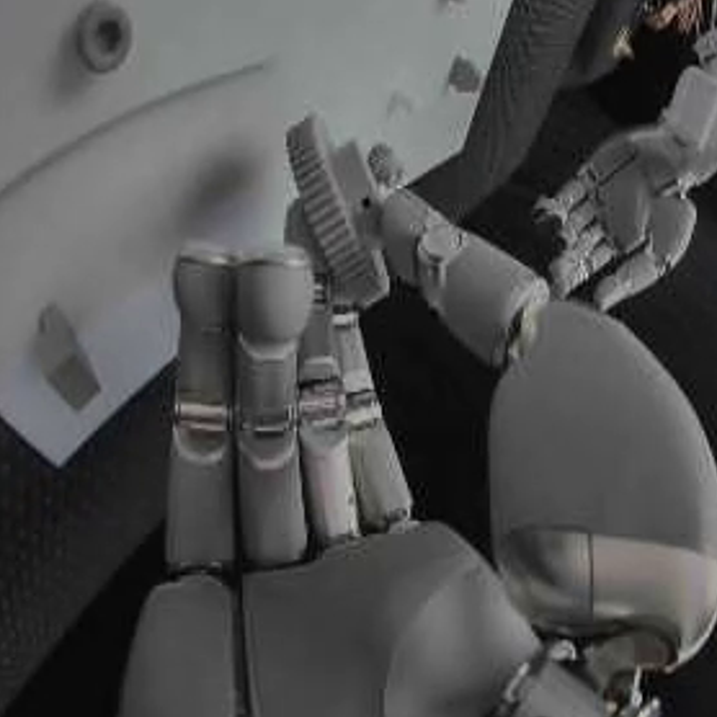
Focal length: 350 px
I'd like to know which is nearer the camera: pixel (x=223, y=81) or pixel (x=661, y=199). pixel (x=223, y=81)
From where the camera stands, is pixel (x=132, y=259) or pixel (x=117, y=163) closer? pixel (x=117, y=163)
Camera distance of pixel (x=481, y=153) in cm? 41.2 cm
